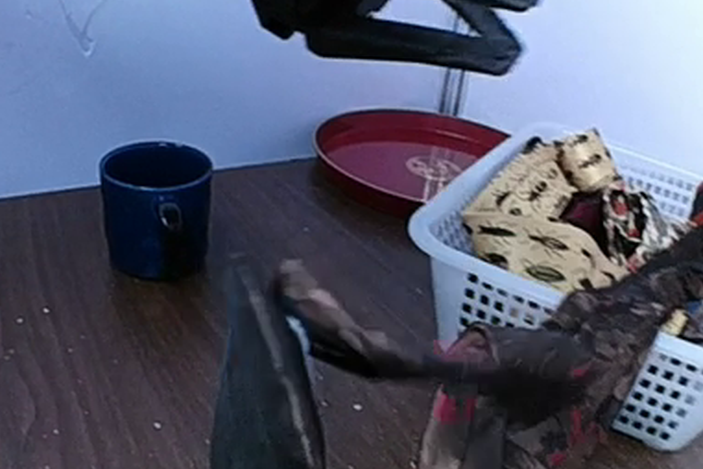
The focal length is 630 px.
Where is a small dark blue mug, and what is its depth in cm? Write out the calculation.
Location: (150, 240)
Edges: (104, 211), (209, 211)
Apparent size = 209 - 104 = 105 px
True size ≈ 8.2 cm
Depth = focal length × true size / apparent size = 630 × 8.2 / 105 = 49.2 cm
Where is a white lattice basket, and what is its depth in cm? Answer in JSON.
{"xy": [689, 384], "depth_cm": 30.5}
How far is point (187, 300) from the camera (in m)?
0.47
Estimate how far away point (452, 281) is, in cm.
38.1
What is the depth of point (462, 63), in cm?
21.6
